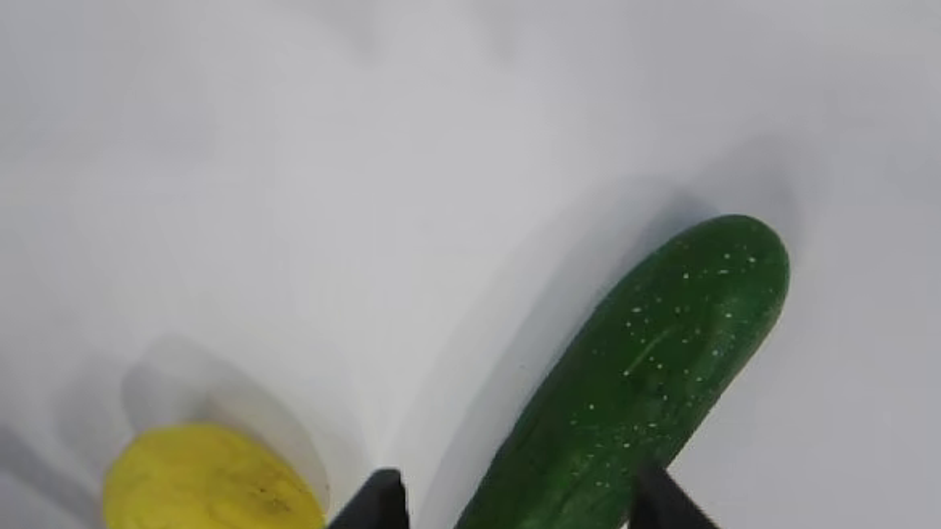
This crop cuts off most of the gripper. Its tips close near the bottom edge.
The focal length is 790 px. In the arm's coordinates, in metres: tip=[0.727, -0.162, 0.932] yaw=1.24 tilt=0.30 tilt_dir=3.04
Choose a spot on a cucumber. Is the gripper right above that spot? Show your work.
Cucumber: at (604, 459)
Going straight down, the gripper lands at: (531, 387)
Offset right in the picture ≈ 0.020 m
Offset up in the picture ≈ -0.016 m
Picture right, in the arm's axes = (cos(yaw), sin(yaw)) = (cos(1.24), sin(1.24)) = (0.325, 0.946)
Picture up, in the arm's axes = (-sin(yaw), cos(yaw)) = (-0.946, 0.325)
Move = offset right * picture right + offset up * picture up = 0.020 * (0.325, 0.946) + (-0.016) * (-0.946, 0.325) = (0.022, 0.014) m
Goal = tip + move = (0.727, -0.162) + (0.022, 0.014) = (0.749, -0.148) m
Distance to move = sqrt(0.022^2 + 0.014^2) = 0.026 m
Lined up (within 0.02 m)? 0.026 >= 0.02, so no
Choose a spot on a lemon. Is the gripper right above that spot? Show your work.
Lemon: at (206, 512)
Going straight down, the gripper lands at: (531, 387)
Offset right in the picture ≈ -0.092 m
Offset up in the picture ≈ -0.032 m
Picture right, in the arm's axes = (cos(yaw), sin(yaw)) = (cos(1.24), sin(1.24)) = (0.325, 0.946)
Picture up, in the arm's axes = (-sin(yaw), cos(yaw)) = (-0.946, 0.325)
Move = offset right * picture right + offset up * picture up = -0.092 * (0.325, 0.946) + (-0.032) * (-0.946, 0.325) = (0.000, -0.097) m
Goal = tip + move = (0.727, -0.162) + (0.000, -0.097) = (0.727, -0.259) m
Distance to move = sqrt(0.000^2 + (-0.097)^2) = 0.097 m
Lined up (within 0.02 m)? 0.097 >= 0.02, so no
